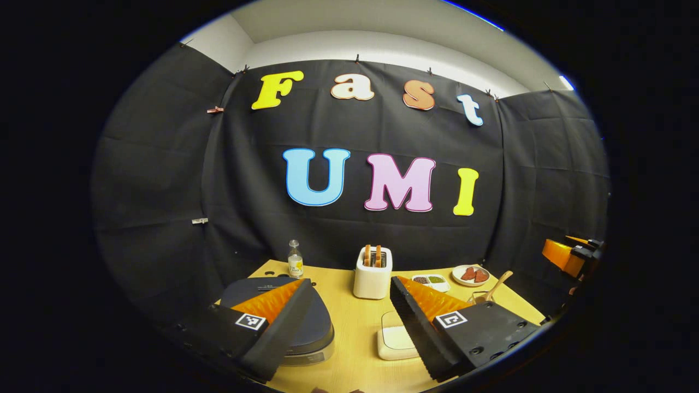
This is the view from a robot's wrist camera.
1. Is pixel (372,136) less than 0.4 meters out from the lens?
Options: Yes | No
No
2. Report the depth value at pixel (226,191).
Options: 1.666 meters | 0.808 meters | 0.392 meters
0.808 meters
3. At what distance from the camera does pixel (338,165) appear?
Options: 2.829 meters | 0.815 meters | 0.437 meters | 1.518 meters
0.815 meters
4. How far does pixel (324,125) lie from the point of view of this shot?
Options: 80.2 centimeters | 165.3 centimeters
80.2 centimeters
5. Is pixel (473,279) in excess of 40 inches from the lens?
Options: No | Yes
No
